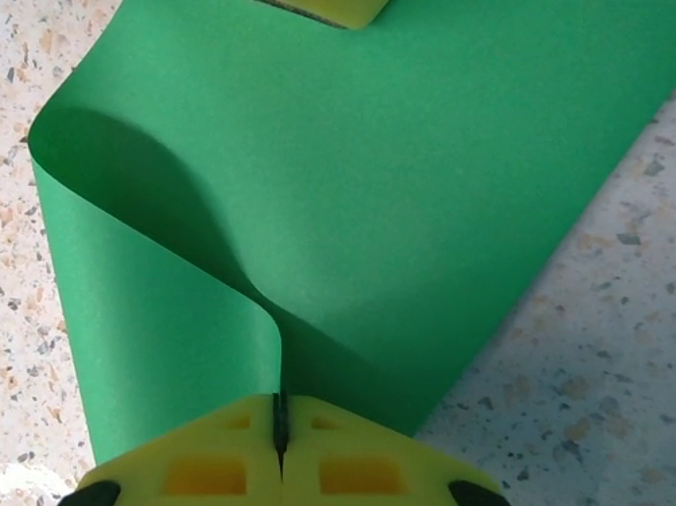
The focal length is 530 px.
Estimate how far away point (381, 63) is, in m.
0.09
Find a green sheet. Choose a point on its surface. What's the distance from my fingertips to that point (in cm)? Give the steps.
Where the fingertips would meet: pixel (283, 424), depth ≈ 9.3 cm
Green sheet: pixel (278, 189), depth ≈ 10.0 cm
Ahead = object depth - fingertip depth = 10.0 - 9.3 = 0.7 cm
Right of the fingertips ≈ -0.1 cm
Down from the fingertips ≈ -4.2 cm
Total distance = √(ahead² + right² + down²) = √(0.7² + (-0.1)² + (-4.2)²) = 4.3 cm
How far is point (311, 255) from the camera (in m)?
0.10
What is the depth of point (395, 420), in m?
0.10
